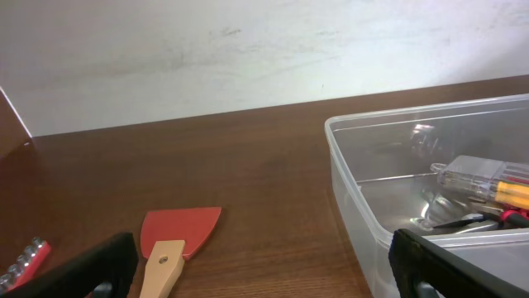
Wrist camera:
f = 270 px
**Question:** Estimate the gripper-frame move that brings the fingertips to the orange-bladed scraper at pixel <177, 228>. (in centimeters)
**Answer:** 10.4 to the left; 15.0 down; 17.1 forward

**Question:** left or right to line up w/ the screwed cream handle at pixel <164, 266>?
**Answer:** left

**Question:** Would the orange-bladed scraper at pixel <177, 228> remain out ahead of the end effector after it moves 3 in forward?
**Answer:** yes

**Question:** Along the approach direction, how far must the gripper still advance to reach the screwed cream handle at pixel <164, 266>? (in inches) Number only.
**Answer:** 4.7

